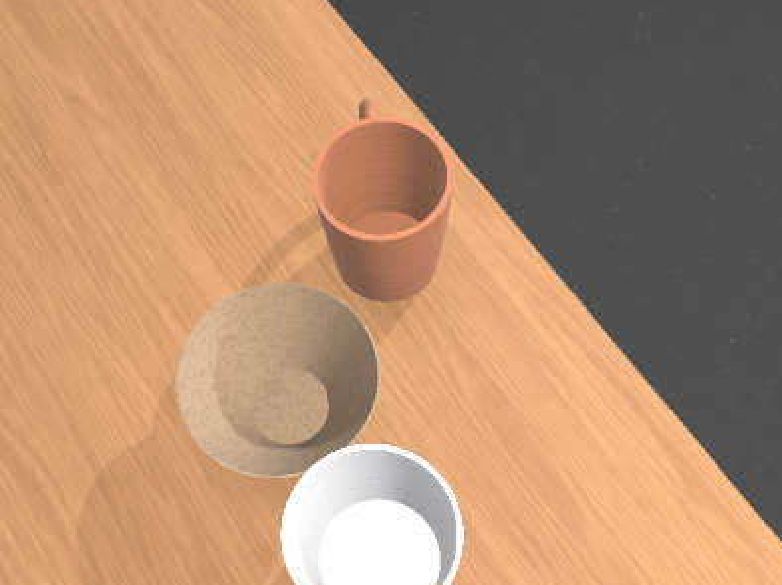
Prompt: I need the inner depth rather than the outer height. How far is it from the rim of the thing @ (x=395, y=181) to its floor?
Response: 89 millimeters.

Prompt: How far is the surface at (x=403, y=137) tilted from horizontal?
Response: 88°.

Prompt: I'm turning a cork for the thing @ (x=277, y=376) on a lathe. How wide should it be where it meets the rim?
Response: 104 millimeters.

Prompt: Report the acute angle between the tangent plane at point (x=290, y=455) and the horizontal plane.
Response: 60°.

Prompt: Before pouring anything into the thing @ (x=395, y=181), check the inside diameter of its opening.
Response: 66 millimeters.

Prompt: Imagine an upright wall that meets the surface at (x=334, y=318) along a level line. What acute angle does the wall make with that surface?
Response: 29°.

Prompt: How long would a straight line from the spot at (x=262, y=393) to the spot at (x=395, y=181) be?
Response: 144 millimeters.

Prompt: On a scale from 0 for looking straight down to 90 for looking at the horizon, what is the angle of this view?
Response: 23°.

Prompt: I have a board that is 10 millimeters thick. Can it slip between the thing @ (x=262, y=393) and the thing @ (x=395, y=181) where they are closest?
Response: Yes.

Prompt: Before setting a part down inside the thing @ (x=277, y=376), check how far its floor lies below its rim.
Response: 53 millimeters.

